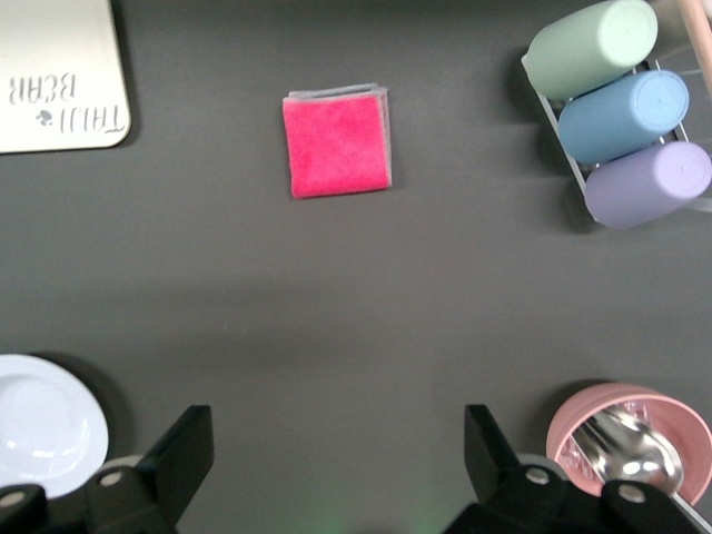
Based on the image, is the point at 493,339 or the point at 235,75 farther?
the point at 493,339

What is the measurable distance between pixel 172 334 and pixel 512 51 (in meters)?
0.556

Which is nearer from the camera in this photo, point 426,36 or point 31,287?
point 426,36

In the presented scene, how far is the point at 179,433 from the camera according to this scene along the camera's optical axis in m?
0.128

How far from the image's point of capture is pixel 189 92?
0.508 meters

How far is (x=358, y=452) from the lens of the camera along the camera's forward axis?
0.621 meters

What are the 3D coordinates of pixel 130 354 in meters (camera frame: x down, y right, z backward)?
(0.119, -0.317, -0.593)

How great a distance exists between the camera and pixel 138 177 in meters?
0.533

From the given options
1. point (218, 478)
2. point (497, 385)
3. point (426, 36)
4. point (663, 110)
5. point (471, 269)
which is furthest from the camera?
point (218, 478)

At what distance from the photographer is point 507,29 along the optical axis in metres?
0.487

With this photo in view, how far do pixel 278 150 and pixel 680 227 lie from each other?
51.2cm

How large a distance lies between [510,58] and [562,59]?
0.113 meters

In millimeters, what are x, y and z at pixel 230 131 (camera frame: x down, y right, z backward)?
(-165, -155, -518)

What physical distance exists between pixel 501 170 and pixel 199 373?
0.482 m

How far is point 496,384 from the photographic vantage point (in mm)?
591

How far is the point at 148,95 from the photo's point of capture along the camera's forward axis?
510 millimetres

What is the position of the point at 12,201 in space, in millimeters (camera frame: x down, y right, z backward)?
(-85, -442, -544)

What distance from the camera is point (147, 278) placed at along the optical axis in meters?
0.565

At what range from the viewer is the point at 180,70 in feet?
1.651

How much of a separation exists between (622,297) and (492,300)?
171 millimetres

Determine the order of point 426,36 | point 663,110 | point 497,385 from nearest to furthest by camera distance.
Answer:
point 663,110, point 426,36, point 497,385

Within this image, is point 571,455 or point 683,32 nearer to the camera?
point 683,32

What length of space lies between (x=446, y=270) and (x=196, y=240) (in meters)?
0.324
